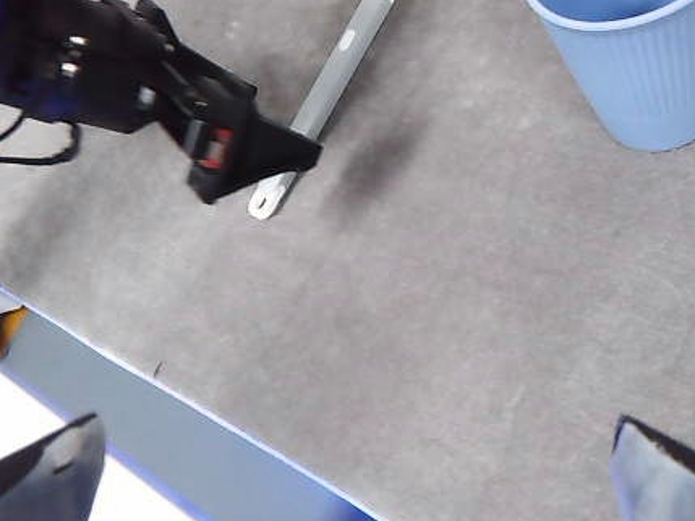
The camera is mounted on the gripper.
From the lens, the point at (151, 104) is about 34.6 centimetres away.
From the lens, the brush at (342, 68) is about 46.9 centimetres away.
From the lens, the point at (438, 461) is about 34.2 centimetres away.
From the lens, the point at (634, 20) is about 26.3 centimetres away.
